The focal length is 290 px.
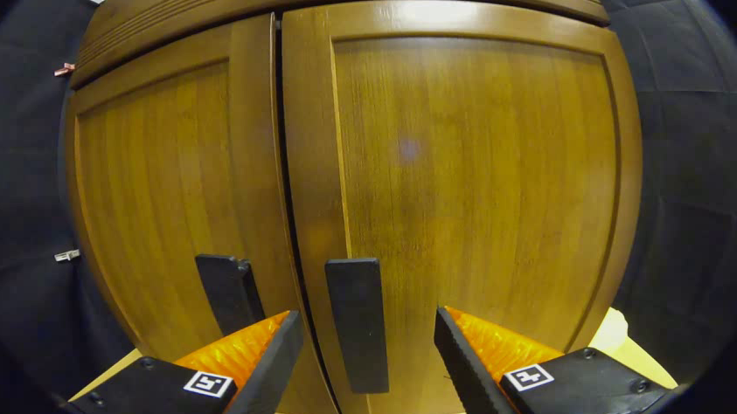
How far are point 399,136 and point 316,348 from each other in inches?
7.85

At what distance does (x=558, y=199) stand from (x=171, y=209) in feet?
0.92

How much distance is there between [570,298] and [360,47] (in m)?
0.27

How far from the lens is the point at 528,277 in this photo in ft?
0.58

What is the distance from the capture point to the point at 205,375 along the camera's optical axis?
6.8 centimetres

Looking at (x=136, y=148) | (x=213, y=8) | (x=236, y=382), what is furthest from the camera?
(x=136, y=148)

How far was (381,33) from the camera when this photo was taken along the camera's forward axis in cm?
13.9

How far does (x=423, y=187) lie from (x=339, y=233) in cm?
6.0

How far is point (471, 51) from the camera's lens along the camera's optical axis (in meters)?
0.14

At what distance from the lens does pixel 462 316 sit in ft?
0.42

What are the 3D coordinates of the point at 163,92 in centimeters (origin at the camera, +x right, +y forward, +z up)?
(-15.5, 15.2, 9.5)

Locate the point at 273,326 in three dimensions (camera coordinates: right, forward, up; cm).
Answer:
(-4.7, 12.5, -6.9)

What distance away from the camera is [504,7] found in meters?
0.13

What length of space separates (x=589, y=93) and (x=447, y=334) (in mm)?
202

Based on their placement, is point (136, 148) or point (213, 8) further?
point (136, 148)

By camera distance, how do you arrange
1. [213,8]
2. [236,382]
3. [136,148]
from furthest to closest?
[136,148], [213,8], [236,382]

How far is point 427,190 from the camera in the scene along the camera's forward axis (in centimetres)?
16.3

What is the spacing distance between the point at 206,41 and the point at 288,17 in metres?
0.07

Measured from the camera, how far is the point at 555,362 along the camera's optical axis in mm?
67

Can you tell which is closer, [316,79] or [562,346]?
[316,79]

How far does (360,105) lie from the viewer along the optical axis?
0.15 metres

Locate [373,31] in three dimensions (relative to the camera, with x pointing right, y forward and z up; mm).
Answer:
(4, 139, 121)
